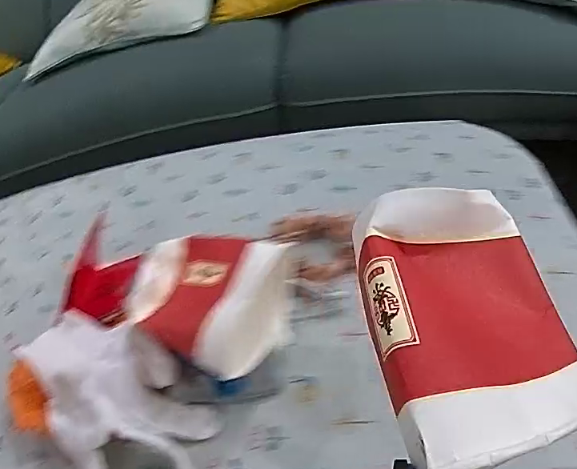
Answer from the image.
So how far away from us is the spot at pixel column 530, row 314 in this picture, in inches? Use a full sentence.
Seen from the camera, the spot at pixel column 530, row 314 lies at a depth of 4.7 in.
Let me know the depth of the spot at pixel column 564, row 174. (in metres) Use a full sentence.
In this image, the depth of the spot at pixel column 564, row 174 is roughly 1.110 m.
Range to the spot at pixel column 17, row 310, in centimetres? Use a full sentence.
The camera is separated from the spot at pixel column 17, row 310 by 39.8 cm.
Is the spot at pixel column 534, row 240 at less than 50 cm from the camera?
yes
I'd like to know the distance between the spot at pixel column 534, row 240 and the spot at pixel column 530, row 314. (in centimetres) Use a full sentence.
The vector from the spot at pixel column 534, row 240 to the spot at pixel column 530, row 314 has a length of 26.6 cm.
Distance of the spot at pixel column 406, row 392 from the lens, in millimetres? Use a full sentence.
The spot at pixel column 406, row 392 is at a depth of 109 mm.
